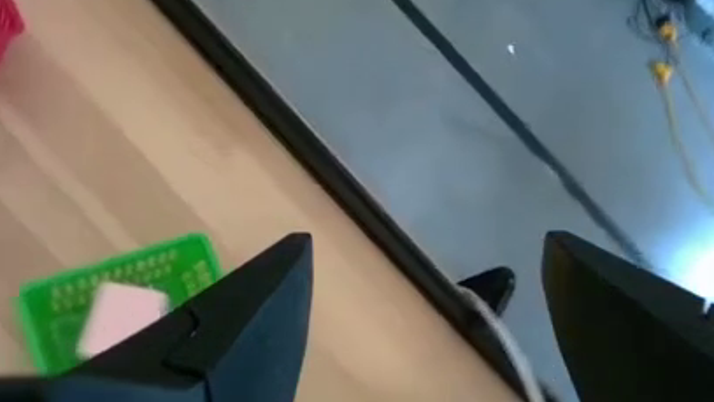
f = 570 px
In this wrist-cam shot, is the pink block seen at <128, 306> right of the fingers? No.
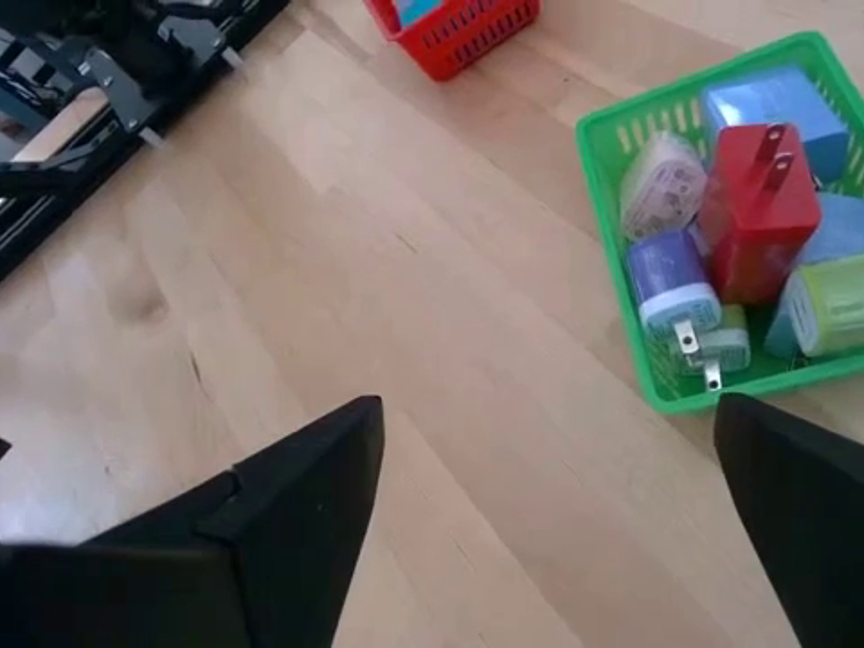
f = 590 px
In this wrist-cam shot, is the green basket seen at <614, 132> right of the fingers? Yes.
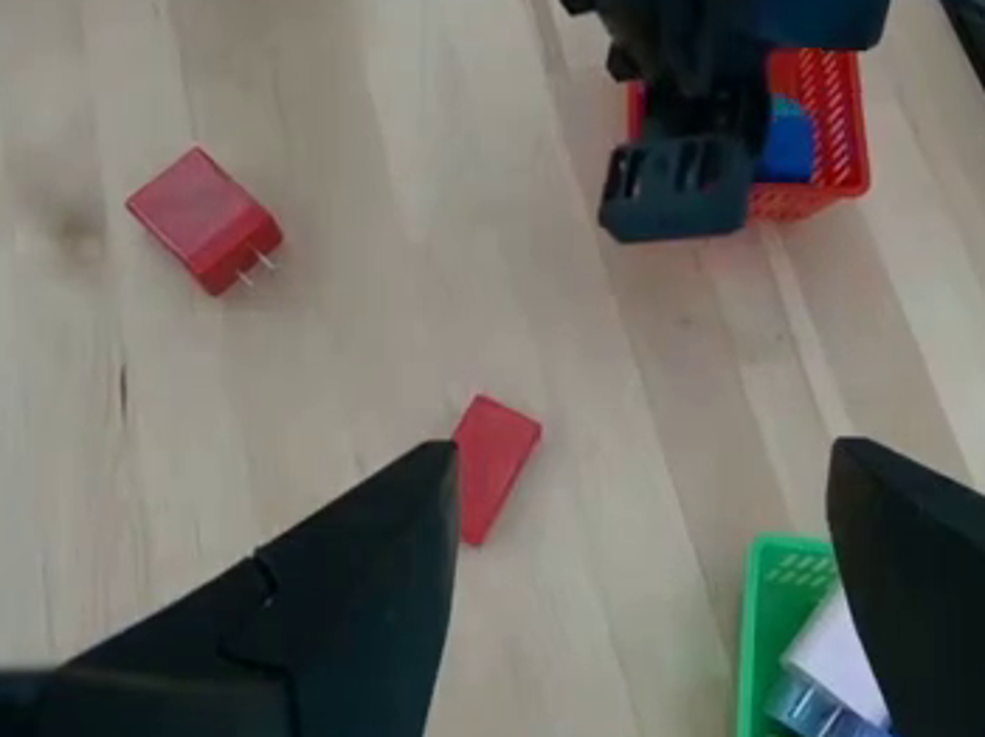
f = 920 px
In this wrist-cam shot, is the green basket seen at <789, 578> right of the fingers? Yes.
